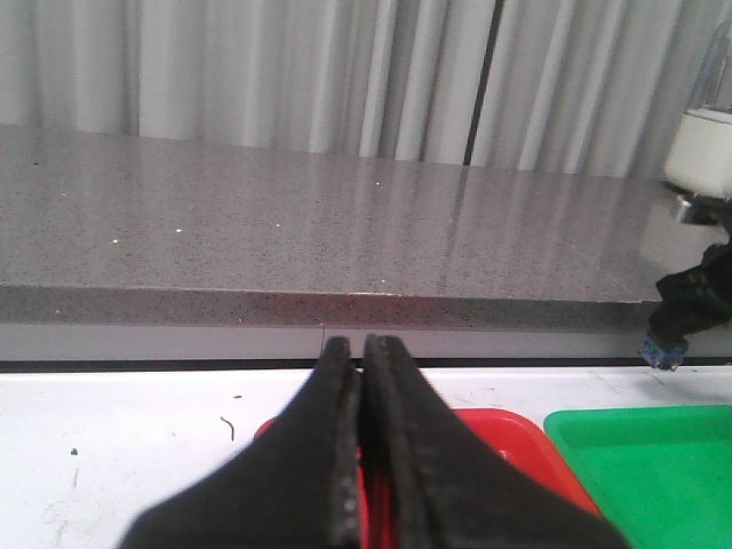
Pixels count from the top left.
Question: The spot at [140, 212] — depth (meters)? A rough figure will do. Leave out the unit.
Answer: 0.74

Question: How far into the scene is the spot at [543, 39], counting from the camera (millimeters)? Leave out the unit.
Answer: 1210

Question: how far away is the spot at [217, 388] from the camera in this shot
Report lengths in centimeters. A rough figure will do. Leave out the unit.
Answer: 57

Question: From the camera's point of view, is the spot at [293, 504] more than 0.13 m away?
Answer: No

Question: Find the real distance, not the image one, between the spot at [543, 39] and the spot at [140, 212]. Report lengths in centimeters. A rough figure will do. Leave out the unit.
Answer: 92

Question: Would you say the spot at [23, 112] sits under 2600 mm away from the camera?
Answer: Yes

